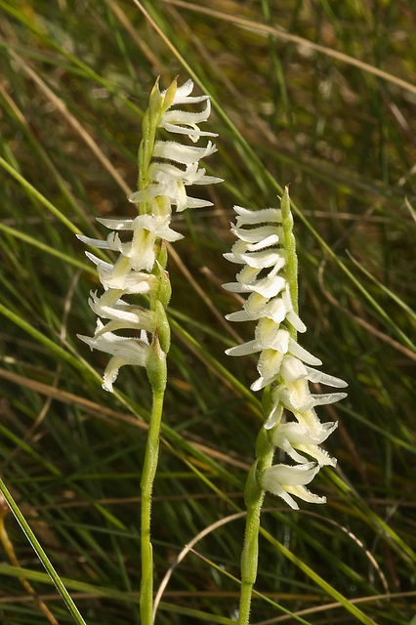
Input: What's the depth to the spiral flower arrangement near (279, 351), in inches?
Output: 7.0in
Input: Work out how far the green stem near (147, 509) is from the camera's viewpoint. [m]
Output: 0.183m
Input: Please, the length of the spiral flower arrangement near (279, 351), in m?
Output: 0.042m
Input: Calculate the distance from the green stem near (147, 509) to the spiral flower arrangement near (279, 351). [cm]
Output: 3.0cm
